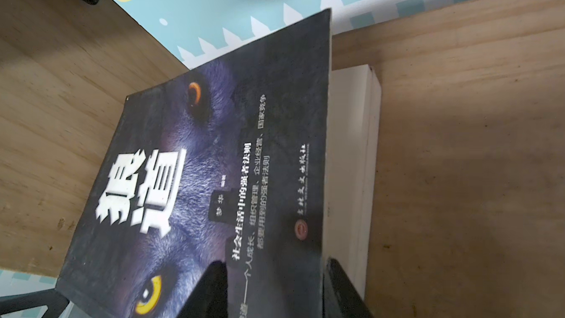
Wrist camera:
**Are you pointing at the black wolf-eye book @ (x=207, y=189) closely enough that the miss is under 0.61 inches? Reply YES or NO.**
NO.

**Please estimate how far the black wolf-eye book @ (x=207, y=189) lies ahead of the gripper tips along its pointing axis.**
1.9 inches.

